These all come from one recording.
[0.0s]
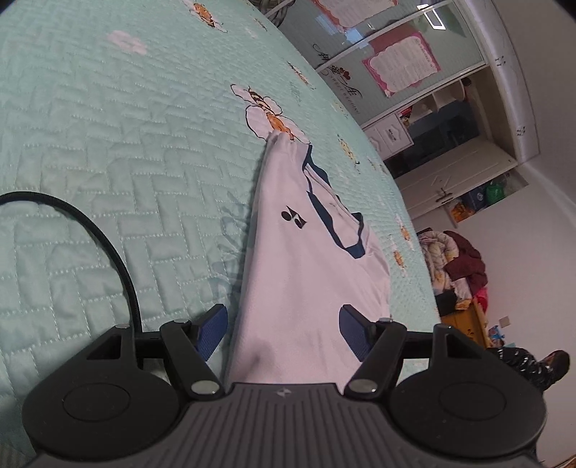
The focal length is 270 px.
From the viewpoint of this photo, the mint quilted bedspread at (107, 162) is 0.131 m away.
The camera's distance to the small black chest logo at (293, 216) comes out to 0.271 m.
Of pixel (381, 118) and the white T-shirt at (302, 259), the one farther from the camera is pixel (381, 118).
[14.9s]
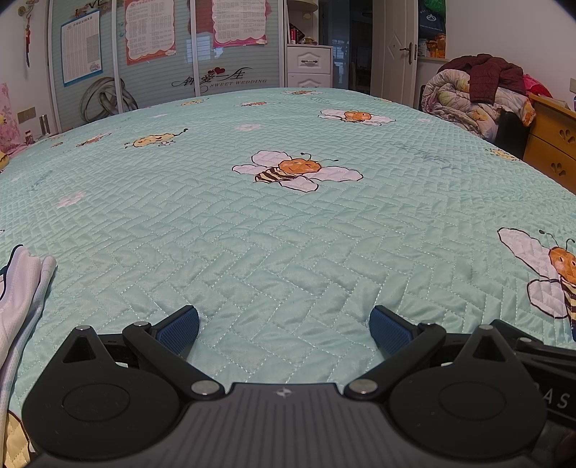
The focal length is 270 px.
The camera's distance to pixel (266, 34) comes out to 1.592 m.
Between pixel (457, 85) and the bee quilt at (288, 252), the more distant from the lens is pixel (457, 85).
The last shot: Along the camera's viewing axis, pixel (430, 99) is 1.129 m out.
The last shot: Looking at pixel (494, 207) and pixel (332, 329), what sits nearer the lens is pixel (332, 329).
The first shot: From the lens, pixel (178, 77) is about 0.227 m away.
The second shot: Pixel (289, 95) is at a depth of 0.876 m.
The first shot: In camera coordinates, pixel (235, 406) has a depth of 0.052 m.
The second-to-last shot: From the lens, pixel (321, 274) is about 0.257 m away.
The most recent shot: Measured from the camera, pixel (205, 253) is 0.180 m away.
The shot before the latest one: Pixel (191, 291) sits 0.148 m from the camera.
